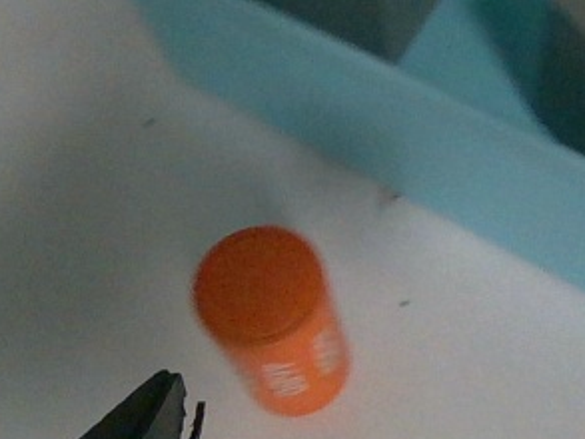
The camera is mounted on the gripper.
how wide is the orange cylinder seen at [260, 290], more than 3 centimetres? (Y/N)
Y
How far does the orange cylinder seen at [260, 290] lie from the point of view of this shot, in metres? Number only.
0.270
